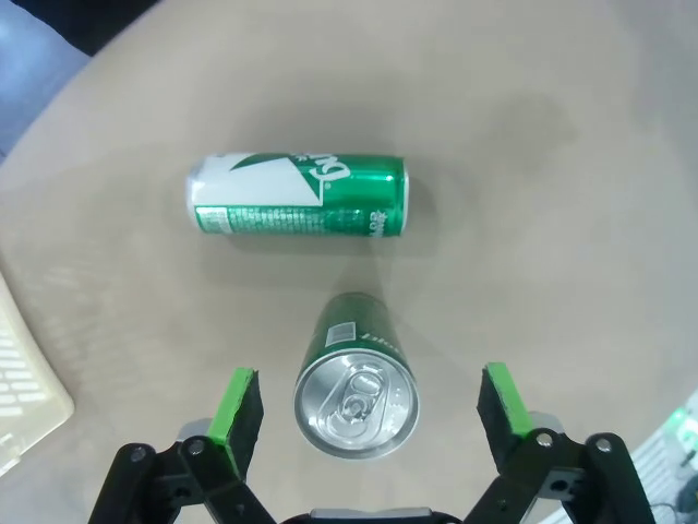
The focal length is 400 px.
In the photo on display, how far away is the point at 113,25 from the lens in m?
0.254

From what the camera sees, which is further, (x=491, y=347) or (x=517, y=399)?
(x=491, y=347)

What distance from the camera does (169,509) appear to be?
0.088 metres

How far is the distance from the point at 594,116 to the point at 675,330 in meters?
0.216

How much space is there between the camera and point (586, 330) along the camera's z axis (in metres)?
0.281

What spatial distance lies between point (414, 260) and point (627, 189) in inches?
7.73

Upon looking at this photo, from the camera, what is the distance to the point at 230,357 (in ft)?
0.932

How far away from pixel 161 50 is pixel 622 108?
384mm

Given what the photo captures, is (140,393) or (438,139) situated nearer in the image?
(438,139)

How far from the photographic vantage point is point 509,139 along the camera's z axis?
0.869ft

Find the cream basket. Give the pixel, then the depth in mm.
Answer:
[22,399], 240 mm

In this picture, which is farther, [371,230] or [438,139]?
[438,139]

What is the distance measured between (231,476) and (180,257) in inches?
8.78

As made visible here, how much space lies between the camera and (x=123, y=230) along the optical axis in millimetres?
274

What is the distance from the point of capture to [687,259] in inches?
10.85

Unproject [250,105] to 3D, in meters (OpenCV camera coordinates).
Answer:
(-0.070, -0.118, 0.263)

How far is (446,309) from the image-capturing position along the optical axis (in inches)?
10.97

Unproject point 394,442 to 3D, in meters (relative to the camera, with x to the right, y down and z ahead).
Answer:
(0.019, 0.071, 0.150)
